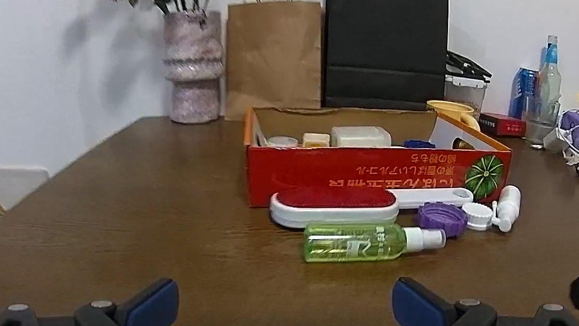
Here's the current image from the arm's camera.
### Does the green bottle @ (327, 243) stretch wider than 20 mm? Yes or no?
yes

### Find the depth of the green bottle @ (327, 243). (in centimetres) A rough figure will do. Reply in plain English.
The green bottle @ (327, 243) lies at roughly 32 cm from the camera.

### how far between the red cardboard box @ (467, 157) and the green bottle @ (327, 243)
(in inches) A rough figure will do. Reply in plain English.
The straight-line distance between the red cardboard box @ (467, 157) and the green bottle @ (327, 243) is 9 in.

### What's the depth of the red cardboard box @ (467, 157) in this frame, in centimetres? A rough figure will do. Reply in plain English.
The depth of the red cardboard box @ (467, 157) is 42 cm.

